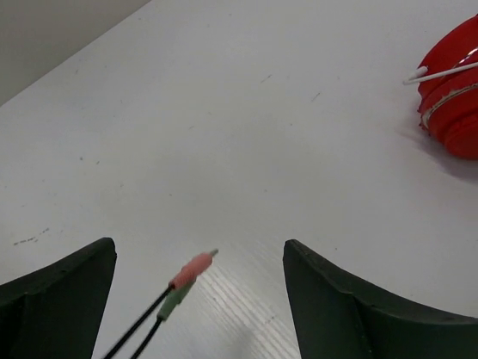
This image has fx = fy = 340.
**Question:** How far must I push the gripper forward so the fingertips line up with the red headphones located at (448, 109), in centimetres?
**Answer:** Approximately 12.3 cm.

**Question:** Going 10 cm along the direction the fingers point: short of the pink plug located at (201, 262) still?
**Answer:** no

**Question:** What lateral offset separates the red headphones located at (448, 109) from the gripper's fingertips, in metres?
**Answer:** I'd say 0.174 m to the right.

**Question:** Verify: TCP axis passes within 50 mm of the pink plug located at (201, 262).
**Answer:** no

